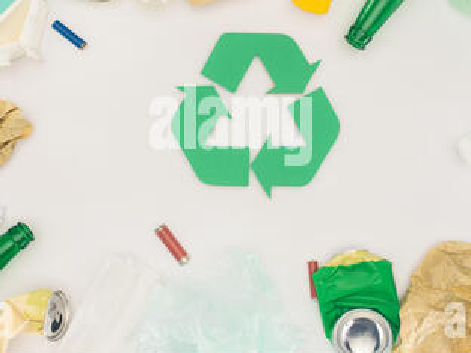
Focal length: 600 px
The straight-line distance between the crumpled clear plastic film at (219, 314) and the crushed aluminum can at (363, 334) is 15.1 centimeters.
